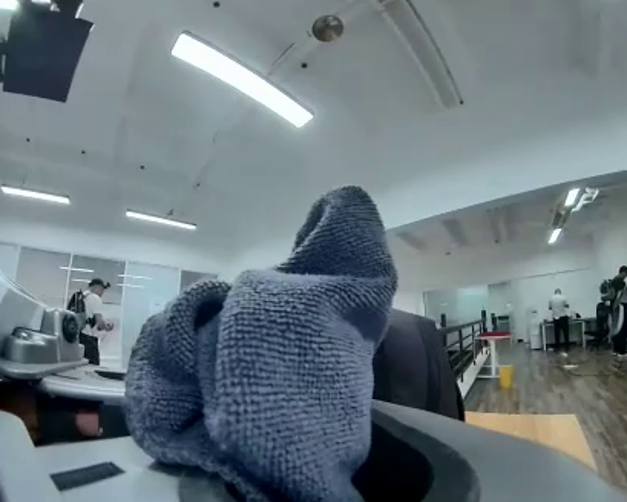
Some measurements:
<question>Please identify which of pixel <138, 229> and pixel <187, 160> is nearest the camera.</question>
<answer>pixel <187, 160></answer>
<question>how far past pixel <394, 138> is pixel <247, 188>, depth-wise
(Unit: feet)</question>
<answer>6 ft</answer>
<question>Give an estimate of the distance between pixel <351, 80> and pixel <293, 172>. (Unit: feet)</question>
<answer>6 ft</answer>
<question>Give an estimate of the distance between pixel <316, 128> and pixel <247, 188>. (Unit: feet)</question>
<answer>6 ft</answer>
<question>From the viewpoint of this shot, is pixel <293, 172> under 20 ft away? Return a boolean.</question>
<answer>true</answer>
